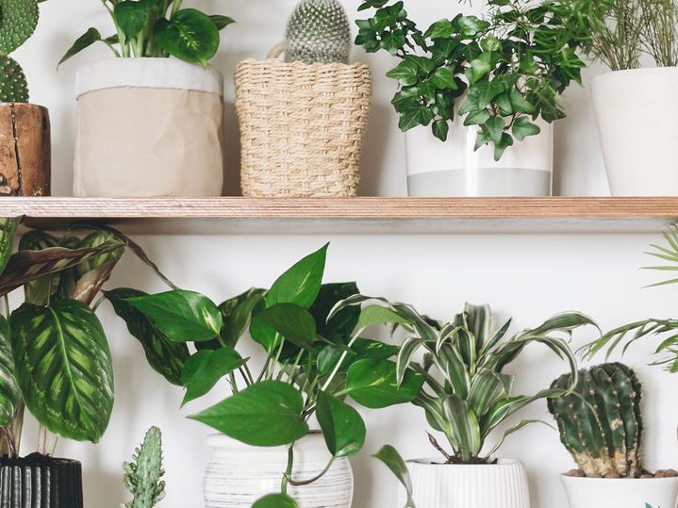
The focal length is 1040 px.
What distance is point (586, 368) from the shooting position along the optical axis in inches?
51.8

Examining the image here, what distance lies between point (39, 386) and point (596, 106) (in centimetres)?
71

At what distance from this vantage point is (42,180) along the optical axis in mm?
1188

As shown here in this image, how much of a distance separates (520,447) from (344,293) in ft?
1.07

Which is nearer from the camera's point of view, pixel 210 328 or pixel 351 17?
pixel 210 328

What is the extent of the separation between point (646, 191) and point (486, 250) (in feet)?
0.82

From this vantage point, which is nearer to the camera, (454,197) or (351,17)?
(454,197)

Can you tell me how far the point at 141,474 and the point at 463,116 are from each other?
0.54m

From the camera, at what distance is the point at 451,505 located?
1.15 metres

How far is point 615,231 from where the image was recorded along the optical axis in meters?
1.37

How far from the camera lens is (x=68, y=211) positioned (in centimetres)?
114

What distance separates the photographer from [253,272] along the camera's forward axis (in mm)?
1373

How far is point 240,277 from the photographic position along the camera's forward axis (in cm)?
137

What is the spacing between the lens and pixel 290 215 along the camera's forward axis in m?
1.16

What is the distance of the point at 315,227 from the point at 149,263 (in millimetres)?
211

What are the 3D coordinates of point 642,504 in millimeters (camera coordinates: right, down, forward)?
(354, 293, 1222)

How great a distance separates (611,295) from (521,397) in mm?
265

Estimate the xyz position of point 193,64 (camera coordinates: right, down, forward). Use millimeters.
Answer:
(-170, -221, 1213)

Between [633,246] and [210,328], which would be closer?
[210,328]

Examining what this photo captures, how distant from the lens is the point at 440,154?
48.0 inches

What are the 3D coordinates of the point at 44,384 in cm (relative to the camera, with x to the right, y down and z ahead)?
(-30, 13, 107)
